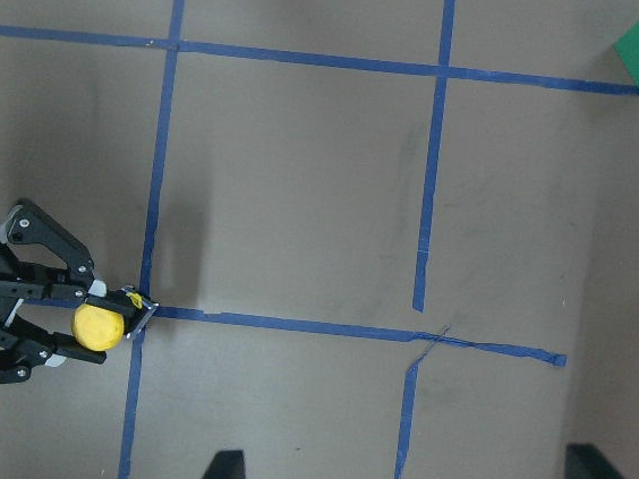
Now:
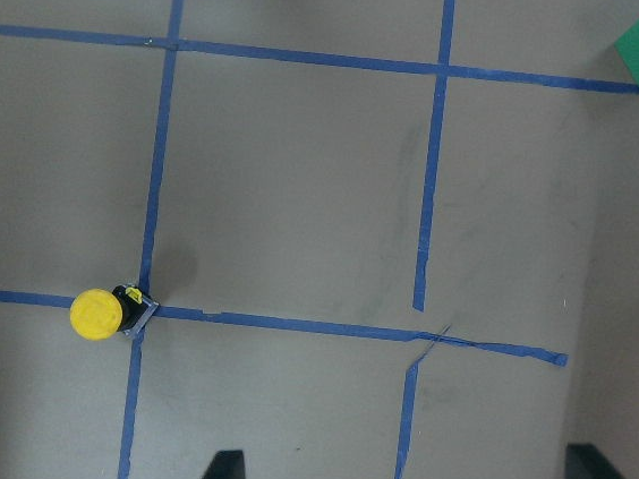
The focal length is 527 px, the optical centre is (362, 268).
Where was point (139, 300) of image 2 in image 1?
[140, 305]
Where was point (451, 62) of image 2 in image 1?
[451, 64]
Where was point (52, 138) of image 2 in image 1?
[53, 139]
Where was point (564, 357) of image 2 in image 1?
[563, 357]
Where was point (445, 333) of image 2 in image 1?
[445, 333]
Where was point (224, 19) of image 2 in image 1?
[225, 21]
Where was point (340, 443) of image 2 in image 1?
[340, 443]
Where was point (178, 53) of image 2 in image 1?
[179, 54]
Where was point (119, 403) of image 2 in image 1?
[119, 403]
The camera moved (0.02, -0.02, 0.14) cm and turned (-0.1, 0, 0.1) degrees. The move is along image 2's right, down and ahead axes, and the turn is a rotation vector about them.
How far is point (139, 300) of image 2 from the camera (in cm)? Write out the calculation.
In image 1: (140, 305)
Lens distortion: small
With the camera's turn undone = (140, 305) rotated by (0.1, 0, -0.1) degrees = (140, 304)
Disparity in y = 304 - 300 = 4 px, too small to triangulate
Depth by eye: about 44.9 cm
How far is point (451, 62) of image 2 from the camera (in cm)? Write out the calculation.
In image 1: (451, 64)
Lens distortion: small
With the camera's turn undone = (451, 64) rotated by (0.1, 0, -0.1) degrees = (451, 63)
Disparity in y = 63 - 62 = 1 px, too small to triangulate
Depth by eye: about 46.5 cm
